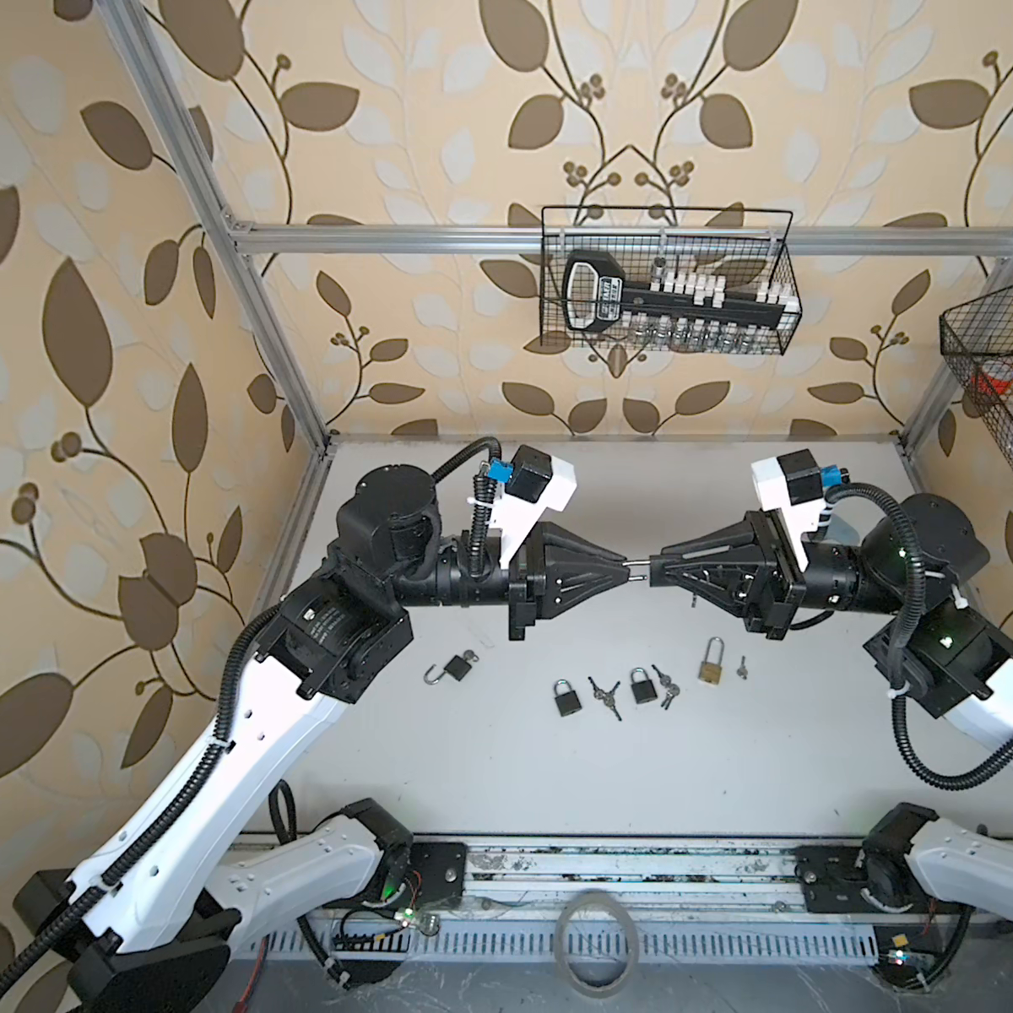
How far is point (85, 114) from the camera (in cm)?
69.4
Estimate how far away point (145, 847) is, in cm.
38.5
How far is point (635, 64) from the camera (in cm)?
77.6
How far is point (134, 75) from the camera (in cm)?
76.6
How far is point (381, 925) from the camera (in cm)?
74.2
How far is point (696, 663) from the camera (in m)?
0.931
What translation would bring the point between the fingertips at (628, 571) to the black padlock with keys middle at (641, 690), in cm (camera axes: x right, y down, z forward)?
5.1, 21.5, 38.0
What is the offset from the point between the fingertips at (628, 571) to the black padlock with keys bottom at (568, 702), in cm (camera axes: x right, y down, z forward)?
-5.6, 22.9, 36.7
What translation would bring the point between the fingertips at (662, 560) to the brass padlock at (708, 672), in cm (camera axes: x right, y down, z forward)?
12.3, 20.3, 39.6
